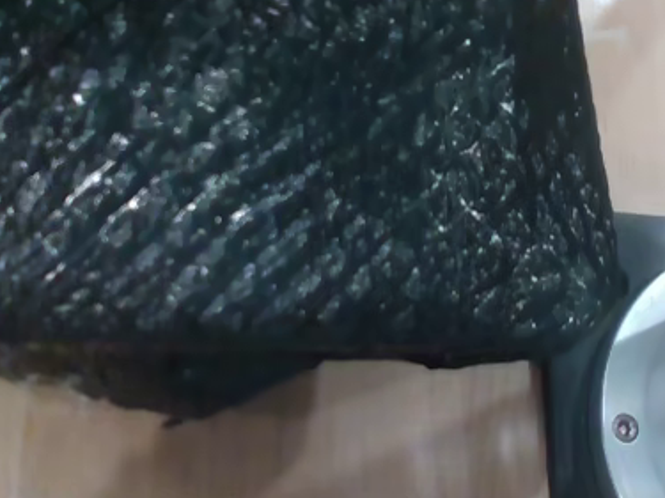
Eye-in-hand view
3D dist the spot at pixel [330, 254] to the spot at pixel [250, 140] (mm):
30
dist the spot at pixel [488, 302] to the spot at pixel [140, 163] (mm):
80
the spot at pixel [408, 461] depth (from camera) (mm):
320
camera-to-spot at pixel [250, 140] distance (mm):
232
the spot at pixel [408, 461] distance from the spot at pixel [54, 277] (mm):
140
lens-to-spot at pixel [140, 163] distance (mm):
225
depth of the spot at pixel [54, 277] (mm):
218
